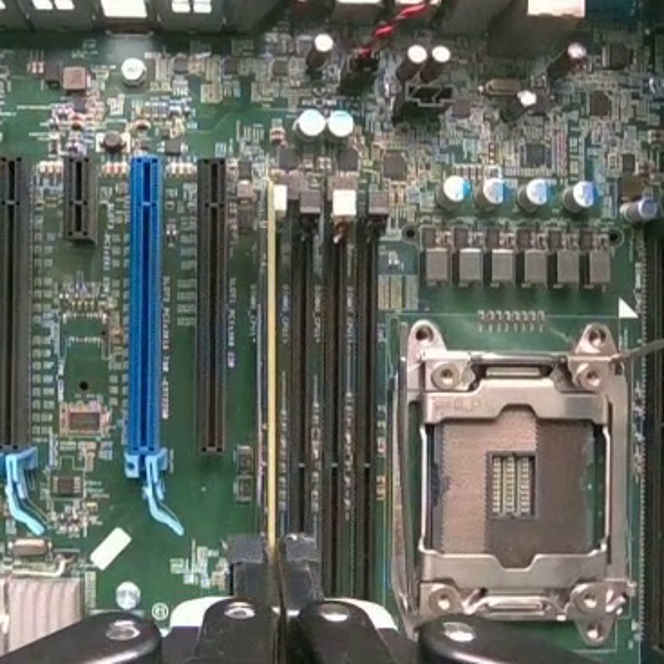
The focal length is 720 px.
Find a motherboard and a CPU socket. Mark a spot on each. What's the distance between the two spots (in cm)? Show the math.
Motherboard: pixel (234, 292), depth ~ 22.6 cm
CPU socket: pixel (514, 440), depth ~ 22.5 cm
Gap across the image ~ 10.0 cm
Depth gap = 22.6 - 22.5 = 0.1 cm
Straight-line distance = sqrt(gap across the image**2 + depth gap**2) = sqrt(10.0**2 + 0.1**2) = 10.0 cm
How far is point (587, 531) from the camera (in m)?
0.226
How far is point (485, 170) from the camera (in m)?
0.229
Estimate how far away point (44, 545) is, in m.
0.223
